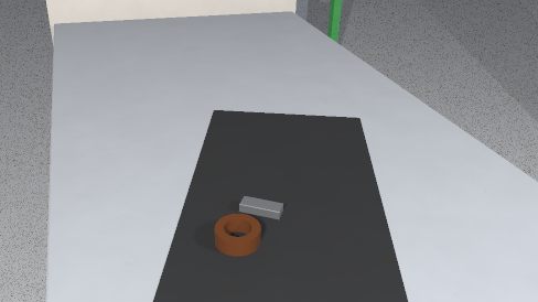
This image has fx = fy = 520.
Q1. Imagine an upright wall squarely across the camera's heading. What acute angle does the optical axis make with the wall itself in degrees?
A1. About 60 degrees

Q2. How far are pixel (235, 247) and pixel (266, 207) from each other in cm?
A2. About 8 cm

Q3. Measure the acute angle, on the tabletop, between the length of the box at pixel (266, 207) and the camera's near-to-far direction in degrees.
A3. About 75 degrees

